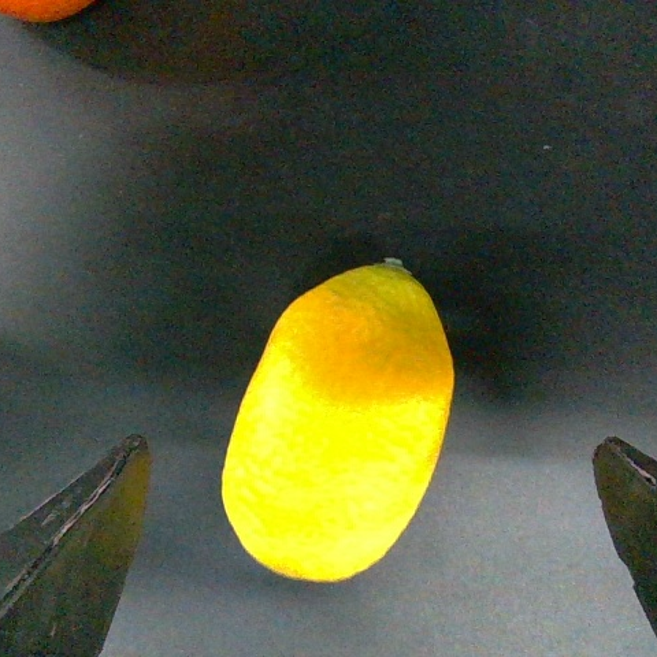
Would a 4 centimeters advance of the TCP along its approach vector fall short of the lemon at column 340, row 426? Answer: No
